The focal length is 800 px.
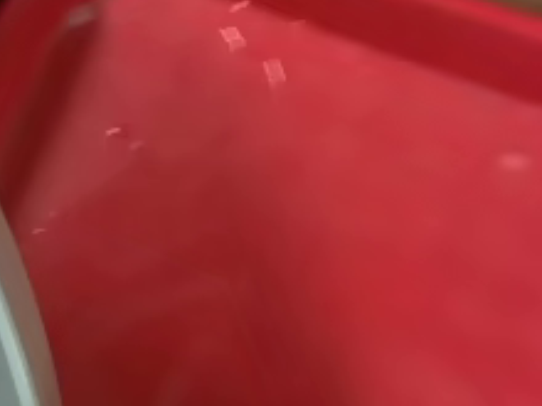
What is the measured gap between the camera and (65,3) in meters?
0.219

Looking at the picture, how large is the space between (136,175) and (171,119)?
0.018 metres

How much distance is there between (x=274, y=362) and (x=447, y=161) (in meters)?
0.068

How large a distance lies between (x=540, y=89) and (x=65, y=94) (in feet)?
0.404

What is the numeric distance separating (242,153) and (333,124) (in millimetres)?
25

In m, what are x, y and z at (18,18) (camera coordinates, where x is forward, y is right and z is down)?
(0.210, -0.069, -0.051)

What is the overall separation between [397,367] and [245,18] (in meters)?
0.100

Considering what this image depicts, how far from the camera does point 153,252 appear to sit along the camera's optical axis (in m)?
0.212

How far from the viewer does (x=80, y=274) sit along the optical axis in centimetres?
20.9

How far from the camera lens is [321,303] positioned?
0.213 meters

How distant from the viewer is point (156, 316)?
0.684 feet

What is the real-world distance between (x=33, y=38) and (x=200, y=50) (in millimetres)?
47

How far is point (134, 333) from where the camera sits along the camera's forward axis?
8.15 inches

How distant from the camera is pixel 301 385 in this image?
208 millimetres

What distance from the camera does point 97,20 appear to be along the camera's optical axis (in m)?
0.224

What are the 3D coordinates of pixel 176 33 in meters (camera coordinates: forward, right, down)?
(0.225, -0.027, -0.048)

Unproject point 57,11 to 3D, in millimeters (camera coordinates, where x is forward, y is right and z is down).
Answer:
(218, -59, -54)

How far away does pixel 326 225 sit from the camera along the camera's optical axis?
217 mm
